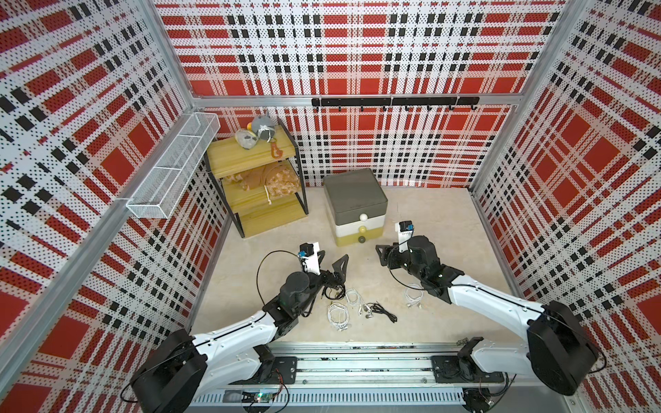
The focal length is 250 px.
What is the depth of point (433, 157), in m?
1.17
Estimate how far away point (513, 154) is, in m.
1.00
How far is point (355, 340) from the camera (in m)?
0.81
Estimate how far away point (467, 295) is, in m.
0.56
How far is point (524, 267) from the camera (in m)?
0.94
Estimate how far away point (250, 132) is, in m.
0.87
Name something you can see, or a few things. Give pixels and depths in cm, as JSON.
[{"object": "grey top drawer", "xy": [354, 195], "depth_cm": 92.4}, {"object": "white wire mesh basket", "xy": [157, 196], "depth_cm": 69.8}, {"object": "wooden three-tier shelf", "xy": [256, 183], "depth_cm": 91.7}, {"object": "grey plush toy", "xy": [264, 127], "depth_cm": 87.6}, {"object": "brown plush bear", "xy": [280, 180], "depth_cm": 90.0}, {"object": "orange carabiner toy", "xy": [276, 154], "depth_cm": 86.8}]
